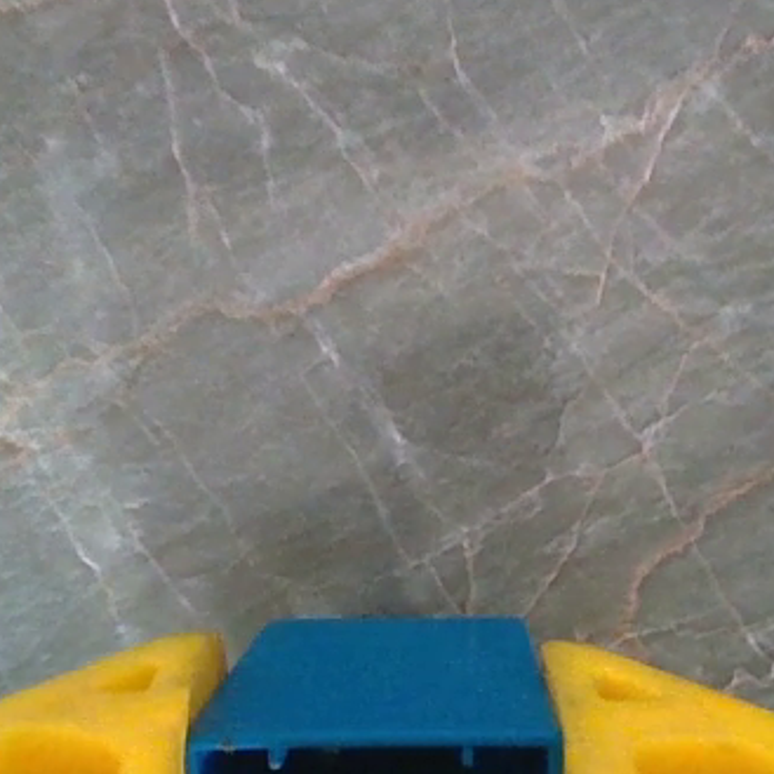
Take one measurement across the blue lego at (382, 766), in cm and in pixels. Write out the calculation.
True size ≈ 2.9 cm
Edges: (187, 766), (561, 766)
Size in pixels = 561 - 187 = 374 px
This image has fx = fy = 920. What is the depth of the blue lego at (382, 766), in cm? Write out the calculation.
Distance = focal length × true size / size in pixels = 920 × 2.9 / 374 = 7.1 cm
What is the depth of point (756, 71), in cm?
12.4
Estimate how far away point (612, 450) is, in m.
0.122
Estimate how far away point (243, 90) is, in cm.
12.8
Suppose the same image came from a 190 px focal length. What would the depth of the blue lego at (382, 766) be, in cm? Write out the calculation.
Distance = focal length × true size / size in pixels = 190 × 2.9 / 374 = 1.5 cm
